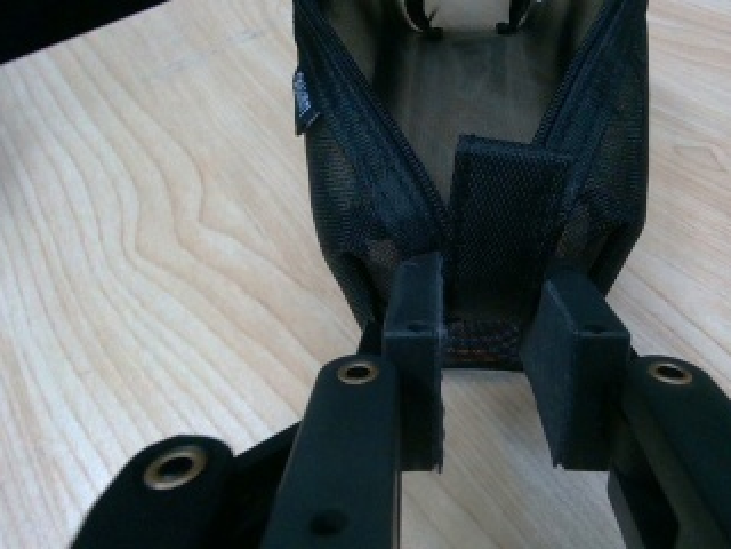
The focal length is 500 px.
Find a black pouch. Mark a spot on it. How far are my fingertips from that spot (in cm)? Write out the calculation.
Where the fingertips would meet: pixel (474, 303), depth ≈ 11.2 cm
Black pouch: pixel (471, 120), depth ≈ 21.4 cm
Forward = object depth - fingertip depth = 21.4 - 11.2 = 10.2 cm
Right of the fingertips ≈ 0.7 cm
Down from the fingertips ≈ -7.3 cm
Total distance = sqrt(forward^2 + right^2 + down^2) = sqrt(10.2^2 + 0.7^2 + (-7.3)^2) = 12.6 cm
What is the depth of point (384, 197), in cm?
9.2
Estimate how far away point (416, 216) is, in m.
0.091
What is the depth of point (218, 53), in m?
0.270
